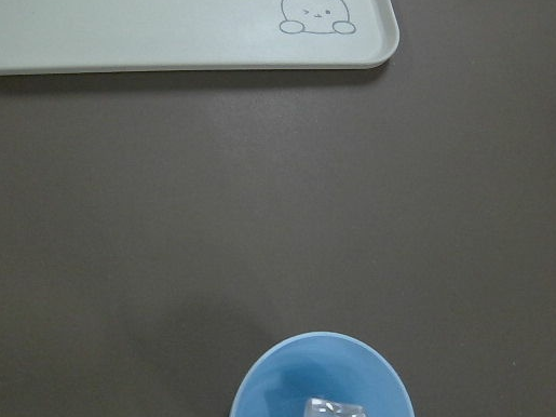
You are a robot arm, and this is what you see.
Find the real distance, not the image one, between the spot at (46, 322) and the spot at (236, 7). It's about 24.4 centimeters.
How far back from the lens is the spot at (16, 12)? 32.4 centimeters or so.
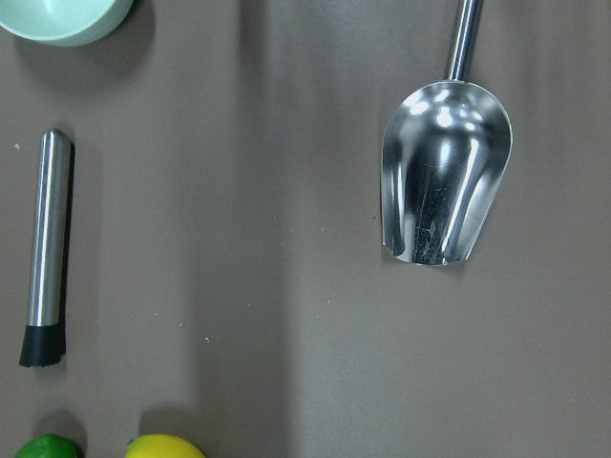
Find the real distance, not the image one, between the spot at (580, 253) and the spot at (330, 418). It's about 25.2 centimeters.
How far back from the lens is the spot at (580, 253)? 36.4 centimeters or so.
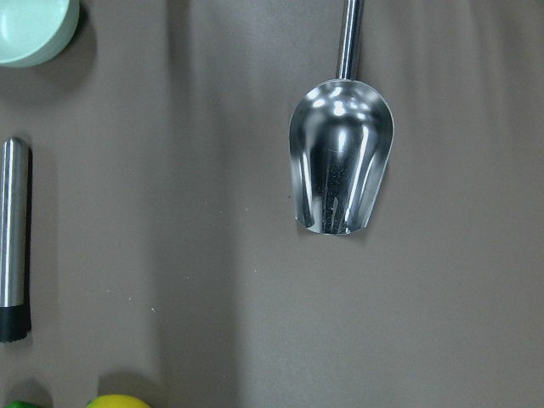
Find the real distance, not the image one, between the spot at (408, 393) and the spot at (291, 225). It's about 20.0 centimeters.
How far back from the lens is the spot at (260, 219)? 40.1 centimeters or so.
